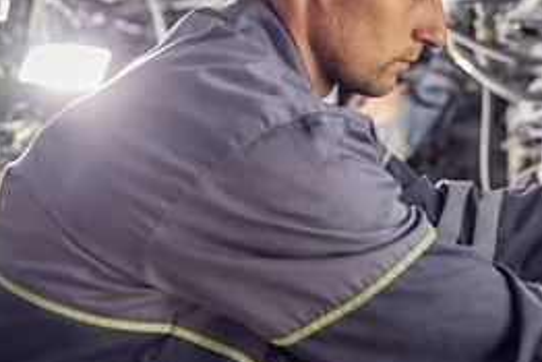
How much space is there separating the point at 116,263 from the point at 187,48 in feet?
0.88

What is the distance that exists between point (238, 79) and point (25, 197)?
1.08 feet

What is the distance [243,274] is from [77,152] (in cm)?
28

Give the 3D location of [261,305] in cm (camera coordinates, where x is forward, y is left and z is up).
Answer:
(99, 1, -13)

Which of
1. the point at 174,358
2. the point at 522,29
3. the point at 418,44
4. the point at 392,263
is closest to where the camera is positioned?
the point at 392,263

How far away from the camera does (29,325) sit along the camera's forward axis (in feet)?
3.87

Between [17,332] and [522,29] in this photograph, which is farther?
[522,29]

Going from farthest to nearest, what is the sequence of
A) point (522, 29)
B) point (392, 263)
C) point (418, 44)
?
point (522, 29), point (418, 44), point (392, 263)

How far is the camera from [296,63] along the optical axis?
1.26 m

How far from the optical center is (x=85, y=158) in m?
1.13

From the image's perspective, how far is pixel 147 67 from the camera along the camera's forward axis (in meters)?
1.15

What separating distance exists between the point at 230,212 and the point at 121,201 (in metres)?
0.14

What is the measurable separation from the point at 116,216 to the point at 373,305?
31 cm

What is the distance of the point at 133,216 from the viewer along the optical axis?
1.06m

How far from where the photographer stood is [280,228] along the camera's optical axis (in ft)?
3.18

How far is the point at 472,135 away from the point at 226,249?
11.4 feet

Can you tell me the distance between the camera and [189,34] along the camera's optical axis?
4.13ft

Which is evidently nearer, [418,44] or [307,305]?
[307,305]

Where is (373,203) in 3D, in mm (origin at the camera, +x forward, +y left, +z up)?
(971, -104, -23)

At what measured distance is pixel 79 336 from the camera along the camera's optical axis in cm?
115

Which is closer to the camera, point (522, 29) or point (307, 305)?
point (307, 305)

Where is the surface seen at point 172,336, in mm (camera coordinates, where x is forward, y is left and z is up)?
(1132, 110, -176)

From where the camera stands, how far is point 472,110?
4.35 m
